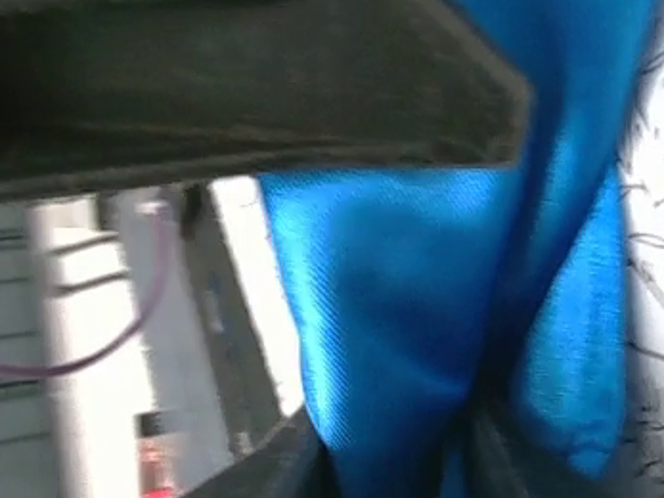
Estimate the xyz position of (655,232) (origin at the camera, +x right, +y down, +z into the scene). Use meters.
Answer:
(0.046, -0.002, 0.103)

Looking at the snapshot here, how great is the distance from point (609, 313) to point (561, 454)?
2.5 cm

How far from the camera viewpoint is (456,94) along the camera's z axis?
0.306 feet

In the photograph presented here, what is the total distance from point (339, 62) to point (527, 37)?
0.027 meters

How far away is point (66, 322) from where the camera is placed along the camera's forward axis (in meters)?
2.669

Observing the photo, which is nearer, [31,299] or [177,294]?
[177,294]

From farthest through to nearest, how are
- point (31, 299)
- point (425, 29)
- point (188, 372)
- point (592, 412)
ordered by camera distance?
point (31, 299)
point (188, 372)
point (592, 412)
point (425, 29)

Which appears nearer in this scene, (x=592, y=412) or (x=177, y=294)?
(x=592, y=412)

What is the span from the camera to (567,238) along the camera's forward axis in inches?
4.35

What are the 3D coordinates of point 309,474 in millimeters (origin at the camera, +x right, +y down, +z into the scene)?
(-3, 29, 97)

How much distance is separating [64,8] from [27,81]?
1.7 centimetres

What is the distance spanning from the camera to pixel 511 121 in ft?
0.311

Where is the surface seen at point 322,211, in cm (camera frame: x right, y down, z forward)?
(-0.1, -0.5, 11.3)

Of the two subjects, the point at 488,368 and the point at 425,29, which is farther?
the point at 488,368

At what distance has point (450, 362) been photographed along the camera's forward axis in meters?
0.118

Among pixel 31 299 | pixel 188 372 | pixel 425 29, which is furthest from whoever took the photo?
pixel 31 299

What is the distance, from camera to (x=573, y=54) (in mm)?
101

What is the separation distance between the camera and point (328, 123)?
0.323ft

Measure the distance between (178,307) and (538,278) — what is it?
1.539 ft

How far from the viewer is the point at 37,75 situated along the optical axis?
10.0 centimetres

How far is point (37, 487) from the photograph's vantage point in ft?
7.099

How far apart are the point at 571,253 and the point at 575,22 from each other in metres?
0.034
